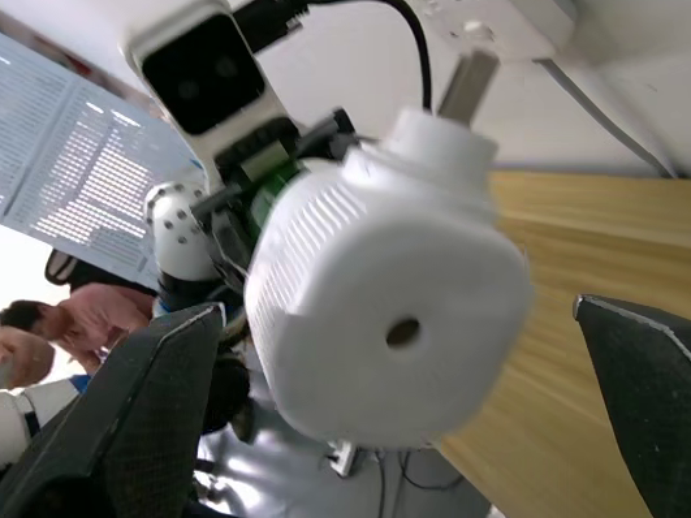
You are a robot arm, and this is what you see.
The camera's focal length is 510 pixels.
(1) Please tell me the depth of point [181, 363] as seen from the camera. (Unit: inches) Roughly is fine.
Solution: About 3 inches.
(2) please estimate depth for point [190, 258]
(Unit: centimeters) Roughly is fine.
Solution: About 31 centimeters.
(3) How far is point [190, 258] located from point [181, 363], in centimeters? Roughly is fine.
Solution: About 23 centimeters.
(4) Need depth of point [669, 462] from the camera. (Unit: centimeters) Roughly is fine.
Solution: About 7 centimeters.
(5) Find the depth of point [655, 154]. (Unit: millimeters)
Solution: About 393 millimeters.
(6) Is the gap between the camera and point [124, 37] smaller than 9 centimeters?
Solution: No.
